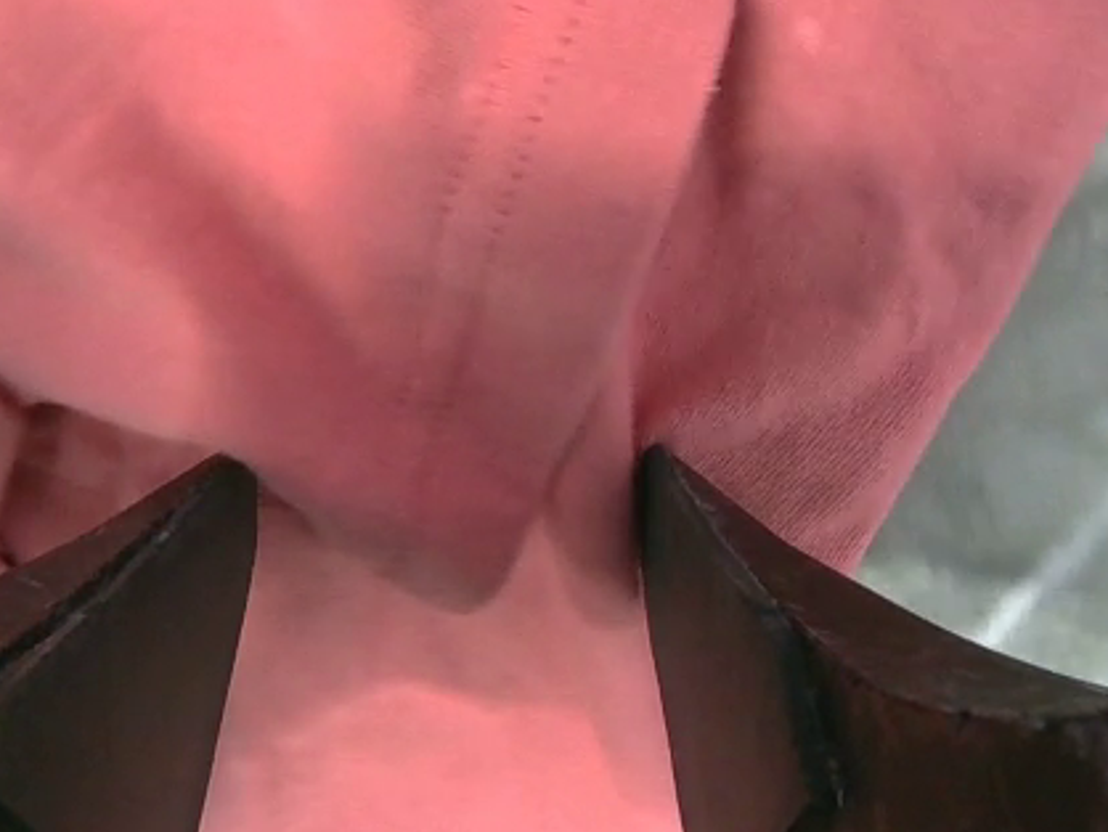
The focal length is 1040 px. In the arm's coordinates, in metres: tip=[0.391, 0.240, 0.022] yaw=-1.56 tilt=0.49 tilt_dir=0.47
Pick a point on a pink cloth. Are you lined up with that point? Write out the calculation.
Pink cloth: at (409, 115)
Going straight down, the gripper lands at: (443, 478)
Offset right in the picture ≈ -0.001 m
Offset up in the picture ≈ 0.053 m
Picture right, in the arm's axes = (cos(yaw), sin(yaw)) = (cos(-1.56), sin(-1.56)) = (0.011, -1.000)
Picture up, in the arm's axes = (-sin(yaw), cos(yaw)) = (1.000, 0.011)
Move = offset right · picture right + offset up · picture up = -0.001 · (0.011, -1.000) + 0.053 · (1.000, 0.011) = (0.053, 0.002) m
Goal = tip + move = (0.391, 0.240) + (0.053, 0.002) = (0.444, 0.242) m
Length of the move = √(0.053² + 0.002²) = 0.053 m
Lined up (within 0.02 m)? 0.053 ≥ 0.02, so no
